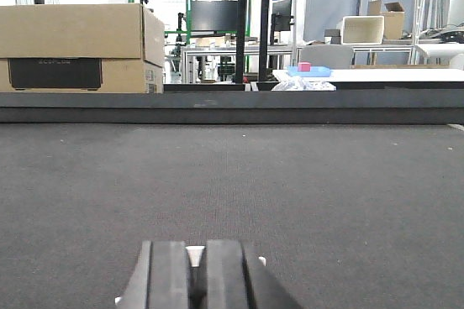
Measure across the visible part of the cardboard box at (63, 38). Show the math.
Actual size ≈ 20.6 cm
Opposite edges: (63, 5), (63, 91)
Apparent size = 91 − 5 = 86 px
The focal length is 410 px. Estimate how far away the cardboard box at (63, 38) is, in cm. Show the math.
Depth = focal length × actual size / apparent size = 410 × 20.6 / 86 = 98.2 cm
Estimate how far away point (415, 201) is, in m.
0.560
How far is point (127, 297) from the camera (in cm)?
9.2
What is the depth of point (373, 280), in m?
0.397
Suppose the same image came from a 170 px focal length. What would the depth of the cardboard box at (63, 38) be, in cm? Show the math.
Depth = focal length × actual size / apparent size = 170 × 20.6 / 86 = 40.7 cm
